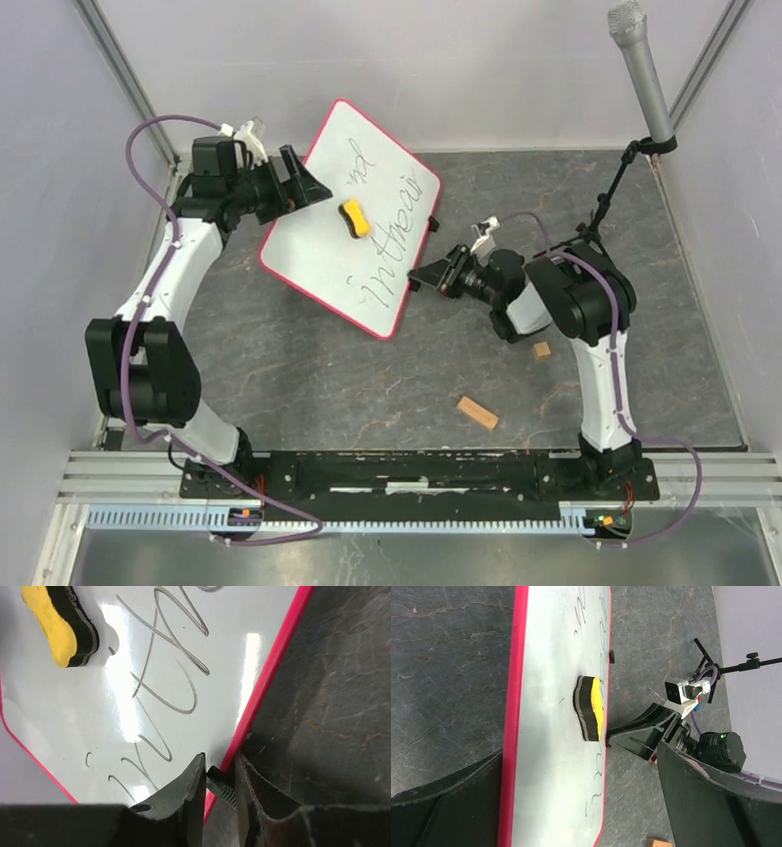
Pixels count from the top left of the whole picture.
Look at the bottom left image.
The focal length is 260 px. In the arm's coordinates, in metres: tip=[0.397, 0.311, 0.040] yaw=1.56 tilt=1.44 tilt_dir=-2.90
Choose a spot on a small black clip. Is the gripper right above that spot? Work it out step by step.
Small black clip: pixel (222, 786)
Going straight down, the gripper lands at: (221, 759)
Error right in the image ≈ 0.003 m
Error up in the image ≈ -0.017 m
Image right, in the arm's axes = (cos(yaw), sin(yaw)) = (cos(1.56), sin(1.56)) = (0.011, 1.000)
Image up, in the arm's axes = (-sin(yaw), cos(yaw)) = (-1.000, 0.011)
Move = error right × image right + error up × image up = 0.003 × (0.011, 1.000) + (-0.017) × (-1.000, 0.011) = (0.017, 0.003) m
Target = tip + move = (0.397, 0.311) + (0.017, 0.003) = (0.414, 0.314) m
Distance to move = √(0.017² + 0.003²) = 0.017 m
Lined up (within 0.02 m)? 0.017 < 0.02, so yes
